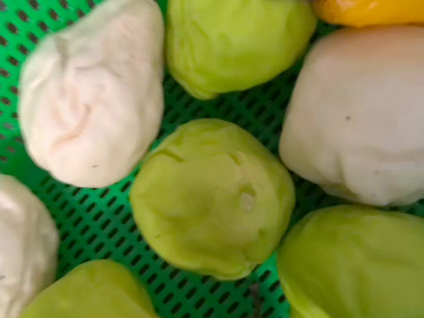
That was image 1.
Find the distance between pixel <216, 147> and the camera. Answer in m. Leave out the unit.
0.149
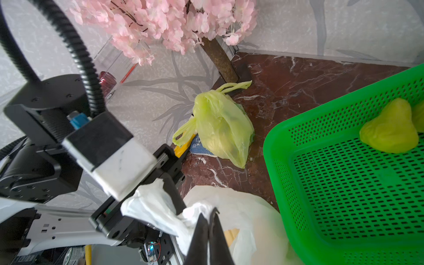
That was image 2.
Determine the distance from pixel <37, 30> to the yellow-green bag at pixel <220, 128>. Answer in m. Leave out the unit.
0.562
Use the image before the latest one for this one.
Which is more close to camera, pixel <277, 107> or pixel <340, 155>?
pixel <340, 155>
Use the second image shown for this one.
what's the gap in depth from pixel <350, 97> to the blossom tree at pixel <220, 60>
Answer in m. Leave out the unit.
0.250
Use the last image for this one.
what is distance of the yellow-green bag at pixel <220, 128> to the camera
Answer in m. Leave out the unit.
0.422
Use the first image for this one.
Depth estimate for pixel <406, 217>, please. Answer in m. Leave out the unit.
0.144
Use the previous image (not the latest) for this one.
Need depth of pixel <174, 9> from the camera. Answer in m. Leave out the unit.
0.161
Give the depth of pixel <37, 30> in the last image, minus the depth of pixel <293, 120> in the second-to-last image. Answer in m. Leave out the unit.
0.257
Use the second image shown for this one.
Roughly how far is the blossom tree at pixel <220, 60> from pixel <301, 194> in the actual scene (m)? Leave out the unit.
0.459
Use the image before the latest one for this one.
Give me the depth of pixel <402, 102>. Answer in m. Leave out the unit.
0.140
